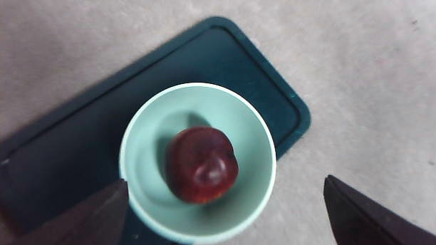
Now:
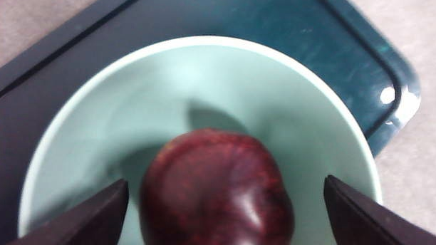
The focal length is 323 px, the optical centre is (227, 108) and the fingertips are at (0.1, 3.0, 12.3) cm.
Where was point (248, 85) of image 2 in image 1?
[218, 107]
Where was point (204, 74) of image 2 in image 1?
[198, 101]
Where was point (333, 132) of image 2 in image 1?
[257, 132]
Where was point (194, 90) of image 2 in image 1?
[191, 109]
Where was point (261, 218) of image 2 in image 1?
[223, 162]
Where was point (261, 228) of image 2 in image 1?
[223, 166]
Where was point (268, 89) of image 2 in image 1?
[228, 110]
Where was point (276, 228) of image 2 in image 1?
[230, 168]
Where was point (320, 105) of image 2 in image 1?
[252, 118]
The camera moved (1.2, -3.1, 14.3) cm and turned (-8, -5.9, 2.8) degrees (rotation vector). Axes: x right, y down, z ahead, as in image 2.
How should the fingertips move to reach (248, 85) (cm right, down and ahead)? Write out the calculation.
Match in image 1: (218, 107)
Lens distortion: small
Corrected for the turn = (218, 107) rotated by (8, 5.9, -2.8) degrees = (250, 61)
Shift in y = 61 - 85 = -24 px
Pixels from centre = 61 - 108 = -47 px
Depth = (focal length * move down - pixels from centre * move ahead) / shift = (323 * (-3.1) - (-47) * 14.3) / (-24) = (-1001.3 - (-672.1)) / (-24) = -329.2 / (-24) = 13.7 cm
Right of the camera = (x - centre x) * depth / focal length = (248 - 227) * 13.7 / 323 = 0.9 cm
Down from the camera = (y - centre y) * depth / focal length = (85 - 108) * 13.7 / 323 = -1.0 cm
Offset = (right, down, depth) - fingertips = (0.9, -1.0, 13.7) - (0.1, 3.0, 12.3) = (0.8, -4.0, 1.4) cm
Between the fingers? no
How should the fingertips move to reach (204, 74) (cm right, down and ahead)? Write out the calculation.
Match in image 1: (198, 101)
Lens distortion: small
Corrected for the turn = (198, 101) rotated by (8, 5.9, -2.8) degrees = (230, 56)
Shift in x = 230 - 204 = 26 px
Pixels from centre = 230 - 227 = 3 px
Depth = (focal length * move right - pixels from centre * move ahead) / shift = (323 * 1.2 - 3 * 14.3) / 26 = (387.6 - 42.9) / 26 = 344.7 / 26 = 13.3 cm
Right of the camera = (x - centre x) * depth / focal length = (204 - 227) * 13.3 / 323 = -0.9 cm
Down from the camera = (y - centre y) * depth / focal length = (74 - 108) * 13.3 / 323 = -1.4 cm
Offset = (right, down, depth) - fingertips = (-0.9, -1.4, 13.3) - (0.1, 3.0, 12.3) = (-1.0, -4.4, 1.0) cm
Between the fingers? no
